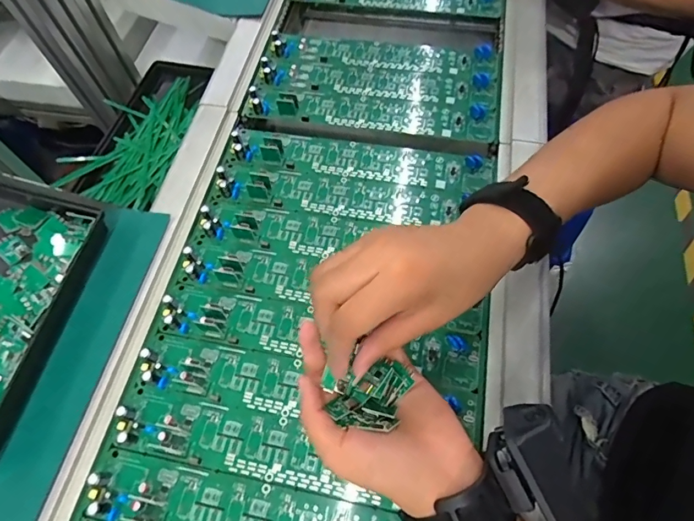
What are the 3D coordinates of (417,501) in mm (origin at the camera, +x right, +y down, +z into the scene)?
(39, 133, 242)

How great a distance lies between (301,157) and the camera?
471 millimetres

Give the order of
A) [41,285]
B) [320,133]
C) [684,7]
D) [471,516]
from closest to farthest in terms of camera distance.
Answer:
[471,516], [41,285], [320,133], [684,7]

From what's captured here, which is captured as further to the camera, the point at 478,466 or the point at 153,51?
the point at 153,51

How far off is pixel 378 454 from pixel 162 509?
18.5 cm

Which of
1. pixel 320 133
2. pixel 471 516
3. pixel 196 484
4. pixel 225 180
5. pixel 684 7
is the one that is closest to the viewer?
pixel 471 516

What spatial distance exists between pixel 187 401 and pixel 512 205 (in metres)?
0.291

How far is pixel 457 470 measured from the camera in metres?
0.246

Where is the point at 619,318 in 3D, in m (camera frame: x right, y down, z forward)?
(0.366, 0.077, 0.589)

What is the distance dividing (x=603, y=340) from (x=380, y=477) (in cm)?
49.1

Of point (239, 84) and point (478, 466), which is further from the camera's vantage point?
point (239, 84)

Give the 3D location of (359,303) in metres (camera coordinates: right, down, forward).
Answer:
(0.006, 0.023, 0.233)

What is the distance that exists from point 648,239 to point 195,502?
0.551 metres

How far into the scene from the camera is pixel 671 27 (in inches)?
26.19

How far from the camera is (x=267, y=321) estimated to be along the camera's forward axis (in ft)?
1.273

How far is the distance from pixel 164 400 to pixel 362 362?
0.636 feet

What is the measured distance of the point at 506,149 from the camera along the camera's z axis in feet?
1.501

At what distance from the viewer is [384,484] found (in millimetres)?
248

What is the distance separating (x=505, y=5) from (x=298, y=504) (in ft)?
2.014

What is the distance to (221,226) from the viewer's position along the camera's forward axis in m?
0.429

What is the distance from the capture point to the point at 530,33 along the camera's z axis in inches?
20.34

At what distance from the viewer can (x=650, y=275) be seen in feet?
1.784

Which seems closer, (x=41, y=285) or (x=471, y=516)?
(x=471, y=516)
